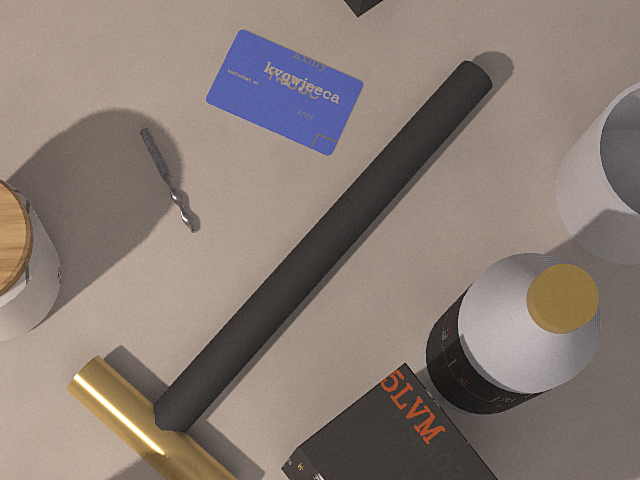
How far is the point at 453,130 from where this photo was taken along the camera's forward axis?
782 millimetres

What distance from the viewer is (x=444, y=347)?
68.5 cm

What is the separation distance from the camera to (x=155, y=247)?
2.512 feet

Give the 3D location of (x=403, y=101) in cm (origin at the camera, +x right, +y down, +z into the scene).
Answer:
(5.3, -8.7, 79.9)

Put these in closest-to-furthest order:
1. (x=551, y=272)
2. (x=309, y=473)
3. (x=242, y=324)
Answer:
(x=551, y=272)
(x=309, y=473)
(x=242, y=324)

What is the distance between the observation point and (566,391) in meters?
0.76

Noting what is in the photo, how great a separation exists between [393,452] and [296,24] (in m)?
0.33

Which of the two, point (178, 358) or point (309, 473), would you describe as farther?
point (178, 358)

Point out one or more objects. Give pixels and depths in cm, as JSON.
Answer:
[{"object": "card", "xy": [284, 92], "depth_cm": 79.4}, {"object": "hammer", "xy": [272, 298], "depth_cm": 73.8}]

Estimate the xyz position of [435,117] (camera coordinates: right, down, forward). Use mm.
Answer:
(70, -75, 771)

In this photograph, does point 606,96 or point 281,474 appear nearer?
point 281,474

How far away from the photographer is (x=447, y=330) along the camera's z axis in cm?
67.5

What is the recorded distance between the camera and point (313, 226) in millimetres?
776

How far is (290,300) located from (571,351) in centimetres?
19.5

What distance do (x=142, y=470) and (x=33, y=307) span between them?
11.5cm

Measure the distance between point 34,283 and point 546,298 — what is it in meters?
0.28

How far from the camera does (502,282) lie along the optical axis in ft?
2.01

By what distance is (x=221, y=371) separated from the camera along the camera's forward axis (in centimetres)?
72.7
